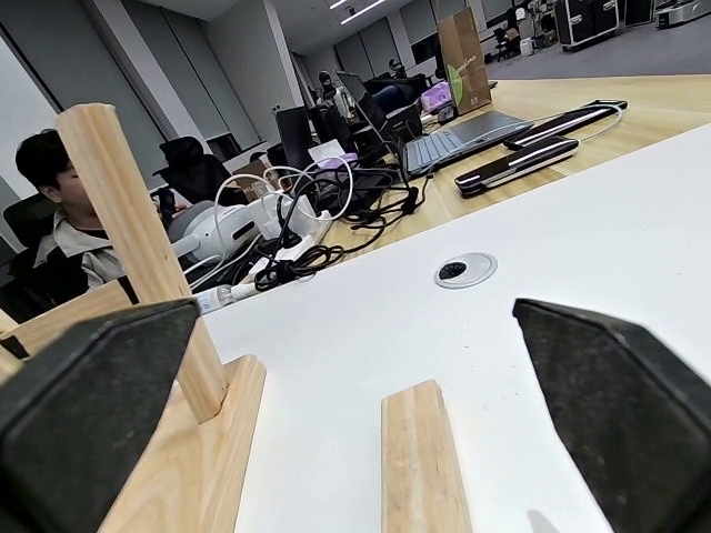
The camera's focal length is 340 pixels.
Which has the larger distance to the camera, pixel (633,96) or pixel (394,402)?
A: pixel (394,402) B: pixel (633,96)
B
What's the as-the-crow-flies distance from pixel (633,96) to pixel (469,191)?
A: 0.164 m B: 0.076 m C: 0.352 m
C
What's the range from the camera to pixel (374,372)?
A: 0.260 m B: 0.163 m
A
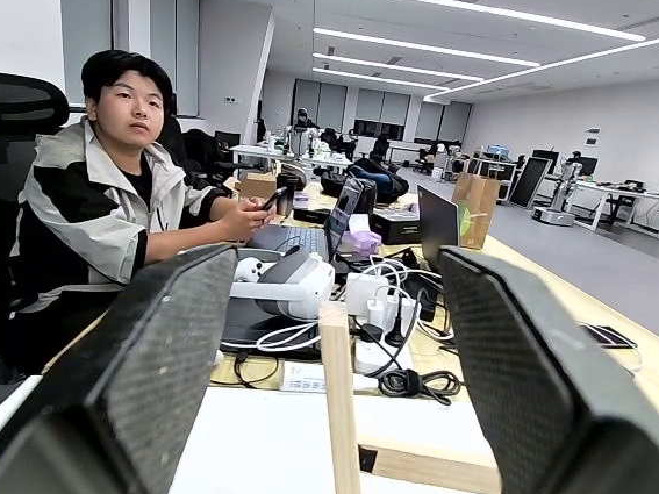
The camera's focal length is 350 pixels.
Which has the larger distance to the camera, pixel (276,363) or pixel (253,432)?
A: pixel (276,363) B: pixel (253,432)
A
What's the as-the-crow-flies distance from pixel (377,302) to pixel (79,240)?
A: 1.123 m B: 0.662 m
B
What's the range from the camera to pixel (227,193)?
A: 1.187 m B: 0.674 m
A
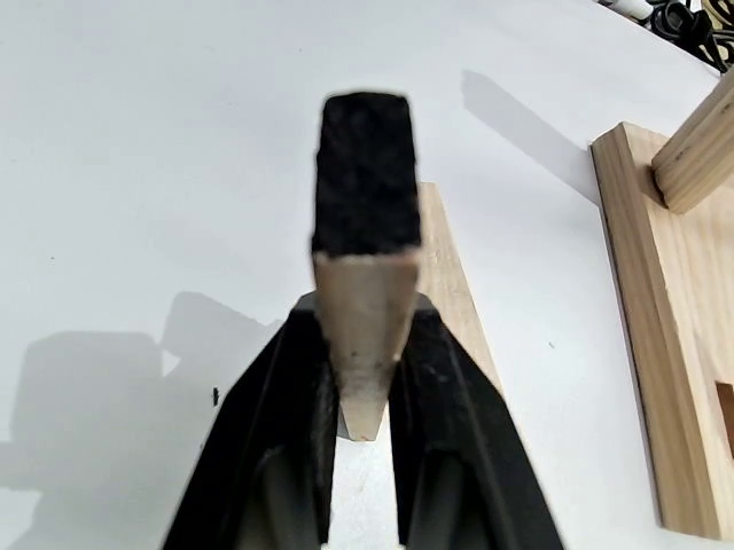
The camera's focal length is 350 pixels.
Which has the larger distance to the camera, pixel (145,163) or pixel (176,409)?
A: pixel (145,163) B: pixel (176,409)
A
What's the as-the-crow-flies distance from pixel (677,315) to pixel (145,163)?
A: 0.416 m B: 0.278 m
B
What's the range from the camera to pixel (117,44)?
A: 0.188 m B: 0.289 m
A
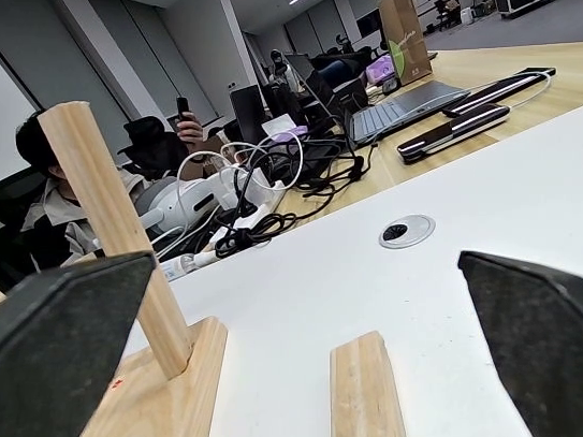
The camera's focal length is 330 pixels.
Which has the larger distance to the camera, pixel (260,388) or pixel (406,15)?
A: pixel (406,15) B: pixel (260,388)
A
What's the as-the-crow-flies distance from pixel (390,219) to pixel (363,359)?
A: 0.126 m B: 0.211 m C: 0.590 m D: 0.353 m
B
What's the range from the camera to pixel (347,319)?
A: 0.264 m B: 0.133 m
A
